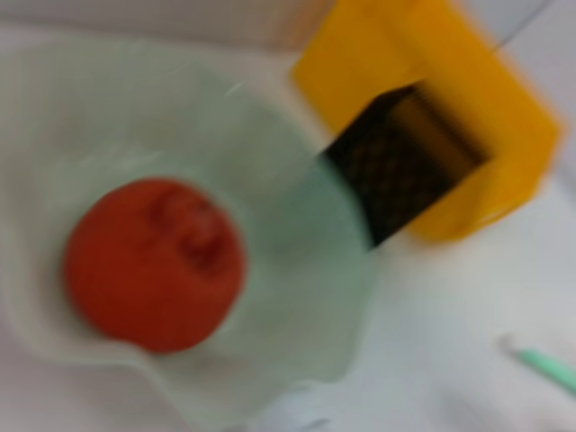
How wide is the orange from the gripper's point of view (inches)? About 3.2 inches.
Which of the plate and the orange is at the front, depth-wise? The orange is closer.
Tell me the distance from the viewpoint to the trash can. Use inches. Roughly 20.4 inches.
